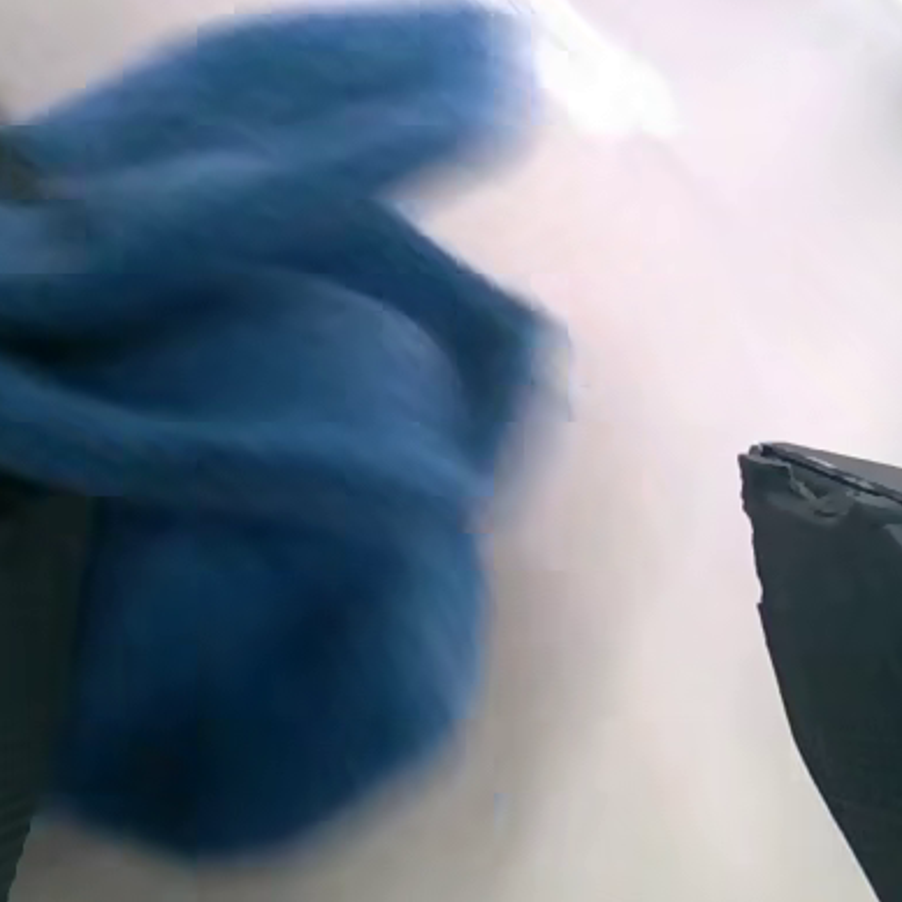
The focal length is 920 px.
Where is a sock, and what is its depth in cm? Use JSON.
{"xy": [184, 411], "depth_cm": 8.4}
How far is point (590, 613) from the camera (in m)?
0.145
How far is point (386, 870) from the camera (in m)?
0.107
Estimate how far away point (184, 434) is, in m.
0.080
